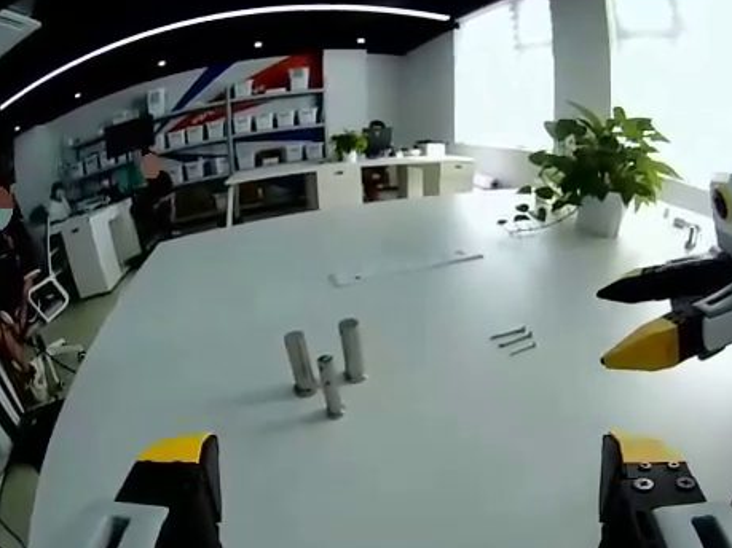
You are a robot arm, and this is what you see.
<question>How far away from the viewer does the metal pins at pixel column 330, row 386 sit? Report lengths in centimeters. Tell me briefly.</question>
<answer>I'd say 28 centimeters.</answer>
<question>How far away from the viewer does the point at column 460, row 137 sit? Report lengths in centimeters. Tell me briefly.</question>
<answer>I'd say 414 centimeters.</answer>
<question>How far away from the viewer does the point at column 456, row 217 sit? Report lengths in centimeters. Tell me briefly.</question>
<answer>I'd say 94 centimeters.</answer>
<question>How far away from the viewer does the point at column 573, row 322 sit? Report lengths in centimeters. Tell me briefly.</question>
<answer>I'd say 40 centimeters.</answer>
